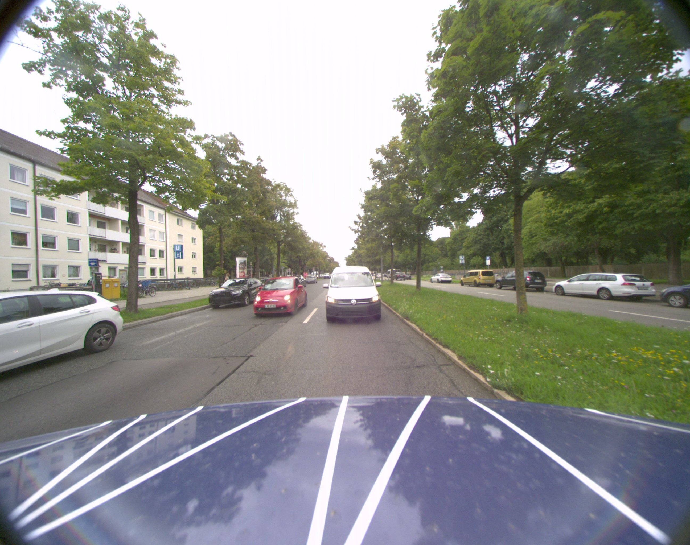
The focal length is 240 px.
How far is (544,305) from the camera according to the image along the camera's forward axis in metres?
11.1

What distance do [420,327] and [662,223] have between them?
1989 centimetres

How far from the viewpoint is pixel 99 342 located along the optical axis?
541 centimetres

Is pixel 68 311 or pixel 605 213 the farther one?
pixel 605 213

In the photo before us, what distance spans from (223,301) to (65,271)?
26843 mm

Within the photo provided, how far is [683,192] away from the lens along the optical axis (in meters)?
15.1

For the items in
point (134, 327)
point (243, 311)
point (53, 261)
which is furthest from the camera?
point (53, 261)

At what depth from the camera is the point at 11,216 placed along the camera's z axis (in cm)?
2125

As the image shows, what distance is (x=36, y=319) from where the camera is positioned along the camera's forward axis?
4405 millimetres

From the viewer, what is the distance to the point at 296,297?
973 cm

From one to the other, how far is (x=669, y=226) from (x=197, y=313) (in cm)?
2978

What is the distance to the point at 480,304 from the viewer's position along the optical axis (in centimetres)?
1027

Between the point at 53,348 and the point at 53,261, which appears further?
the point at 53,261

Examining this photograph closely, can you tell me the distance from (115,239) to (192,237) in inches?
670

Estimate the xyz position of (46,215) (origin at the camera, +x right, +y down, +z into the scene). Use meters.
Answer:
(-33.84, -6.75, 27.36)

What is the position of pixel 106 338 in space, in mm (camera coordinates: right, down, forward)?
(-5474, 1450, 5541)

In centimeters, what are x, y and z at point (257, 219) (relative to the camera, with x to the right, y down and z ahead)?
(-733, -460, 1994)

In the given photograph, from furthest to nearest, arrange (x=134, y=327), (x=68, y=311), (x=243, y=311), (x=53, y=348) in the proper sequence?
(x=243, y=311)
(x=134, y=327)
(x=68, y=311)
(x=53, y=348)

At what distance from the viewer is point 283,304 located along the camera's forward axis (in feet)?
29.3

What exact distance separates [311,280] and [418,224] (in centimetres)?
3043

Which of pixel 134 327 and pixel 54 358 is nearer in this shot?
pixel 54 358

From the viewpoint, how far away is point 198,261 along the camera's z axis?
4893cm

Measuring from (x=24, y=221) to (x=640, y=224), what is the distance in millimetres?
48378
